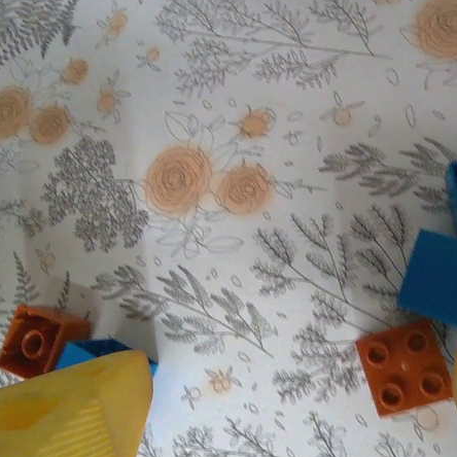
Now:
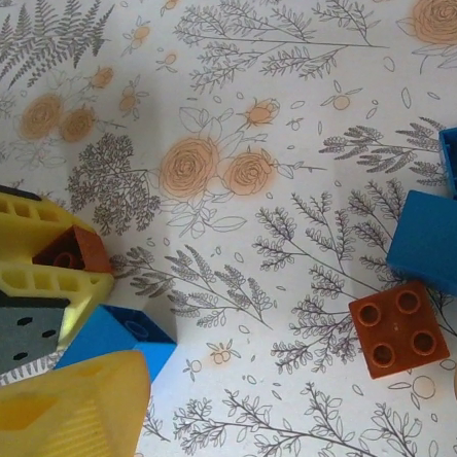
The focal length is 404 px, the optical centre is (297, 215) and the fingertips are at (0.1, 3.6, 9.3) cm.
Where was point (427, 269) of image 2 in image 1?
[438, 311]
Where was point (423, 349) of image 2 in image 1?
[431, 390]
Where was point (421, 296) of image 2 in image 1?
[429, 337]
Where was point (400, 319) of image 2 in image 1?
[409, 359]
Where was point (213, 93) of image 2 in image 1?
[202, 97]
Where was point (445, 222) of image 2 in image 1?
out of view
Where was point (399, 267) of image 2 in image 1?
[410, 309]
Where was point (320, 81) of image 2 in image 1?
[319, 92]
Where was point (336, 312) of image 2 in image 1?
[339, 342]
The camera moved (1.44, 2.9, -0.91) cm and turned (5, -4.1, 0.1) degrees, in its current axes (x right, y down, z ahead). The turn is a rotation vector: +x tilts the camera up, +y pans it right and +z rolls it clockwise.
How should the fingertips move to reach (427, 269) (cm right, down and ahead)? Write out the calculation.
Same point in image 1: (438, 311)
Lens distortion: small
Corrected for the turn = (438, 311) rotated by (-5, 4.1, -0.1) degrees = (476, 352)
Shift in y = 352 − 269 = 83 px
Pixels from centre = 352 − 215 = 137 px
Depth = (focal length × move down − pixels from centre × move ahead) / shift = (404 × 2.9 − 137 × (-0.91)) / 83 = (1171.6 − (-124.67)) / 83 = 1296.27 / 83 = 15.6 cm
Right of the camera = (x − centre x) × depth / focal length = (427 − 297) × 15.6 / 404 = 5.0 cm
Down from the camera = (y − centre y) × depth / focal length = (269 − 215) × 15.6 / 404 = 2.1 cm
From the fingertips = (right, down, depth) − fingertips = (5.0, 2.1, 15.6) − (0.1, 3.6, 9.3) = (4.9, -1.5, 6.3) cm
Between the fingers? no
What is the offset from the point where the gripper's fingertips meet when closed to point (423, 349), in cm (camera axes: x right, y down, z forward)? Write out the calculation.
Same point in image 1: (431, 390)
Lens distortion: small
Corrected for the turn = (431, 390) rotated by (-5, 4.1, -0.1) degrees = (471, 439)
Shift in y = 439 − 349 = 90 px
Pixels from centre = 439 − 215 = 224 px
Depth = (focal length × move down − pixels from centre × move ahead) / shift = (404 × 2.9 − 224 × (-0.91)) / 90 = (1171.6 − (-203.84)) / 90 = 1375.44 / 90 = 15.3 cm
Right of the camera = (x − centre x) × depth / focal length = (423 − 297) × 15.3 / 404 = 4.8 cm
Down from the camera = (y − centre y) × depth / focal length = (349 − 215) × 15.3 / 404 = 5.1 cm
From the fingertips = (right, down, depth) − fingertips = (4.8, 5.1, 15.3) − (0.1, 3.6, 9.3) = (4.7, 1.5, 6.0) cm
Between the fingers? no
